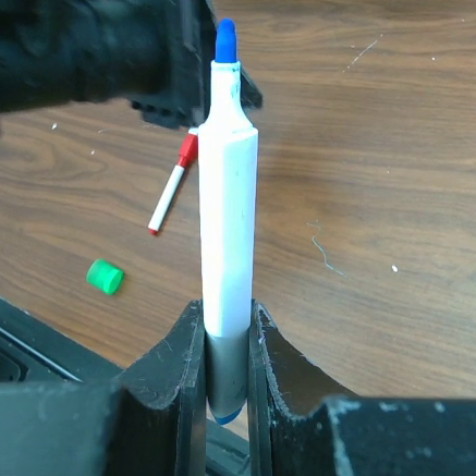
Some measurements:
To fit around the white pen at (227,133), the fingers should spread 1.3 cm.
The camera sees the blue cap at (227,46) at a depth of 8.2 cm.
The white pen at (227,133) lies at roughly 8.8 cm from the camera.
distance from the green cap at (104,275) to the blue cap at (227,46) is roughly 35.8 cm
